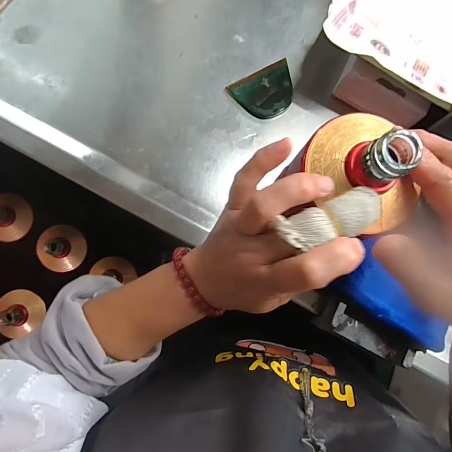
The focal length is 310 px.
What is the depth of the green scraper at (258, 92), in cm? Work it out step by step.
Edge pixels: (226, 93), (287, 63)
Real size ≈ 8.4 cm
Size in the image = √((287 − 226)² + (93 − 63)²) = 68 px
Distance from the camera = focal length × real size ÷ size in the image = 310 × 8.4 ÷ 68 = 38.3 cm
